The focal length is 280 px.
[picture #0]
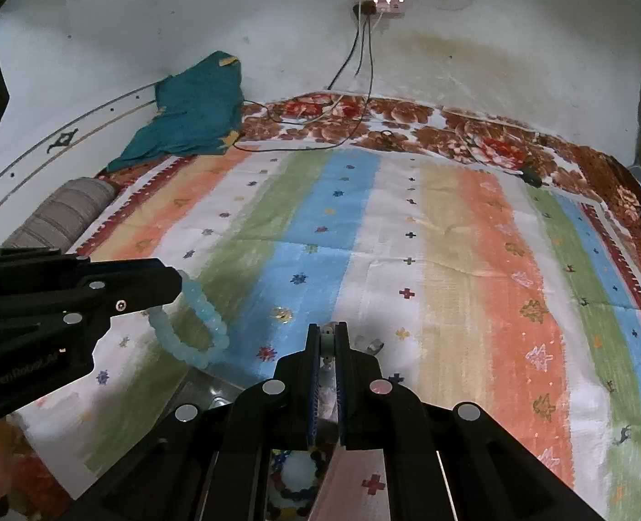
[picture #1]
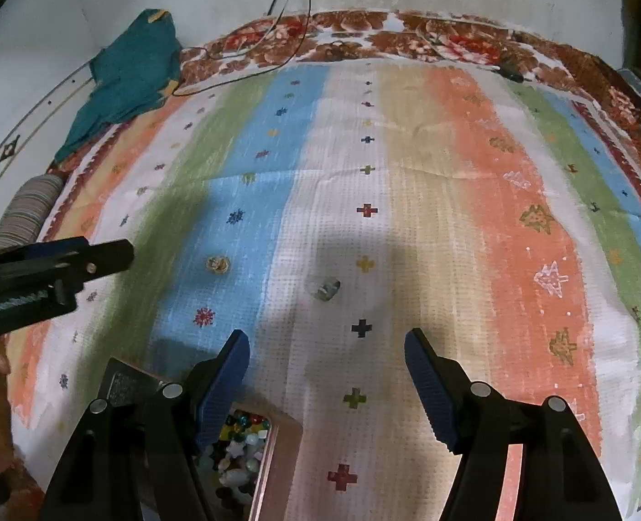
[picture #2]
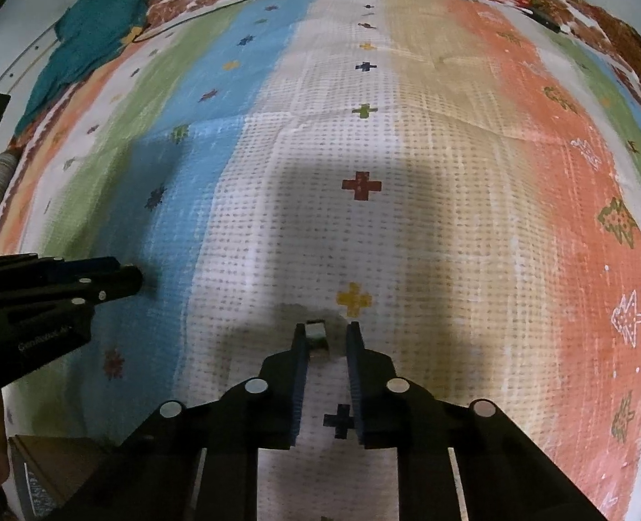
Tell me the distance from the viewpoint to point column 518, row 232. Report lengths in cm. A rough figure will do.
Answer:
12
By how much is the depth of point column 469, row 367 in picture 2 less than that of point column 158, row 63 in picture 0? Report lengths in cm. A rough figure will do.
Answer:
77
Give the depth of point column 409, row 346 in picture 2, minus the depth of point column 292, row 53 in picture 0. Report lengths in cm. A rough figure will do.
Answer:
-71
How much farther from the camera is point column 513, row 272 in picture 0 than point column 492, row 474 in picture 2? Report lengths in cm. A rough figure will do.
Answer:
31
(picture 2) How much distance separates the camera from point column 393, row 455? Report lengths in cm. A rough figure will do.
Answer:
9
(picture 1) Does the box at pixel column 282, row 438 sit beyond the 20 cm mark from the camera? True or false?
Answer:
False.
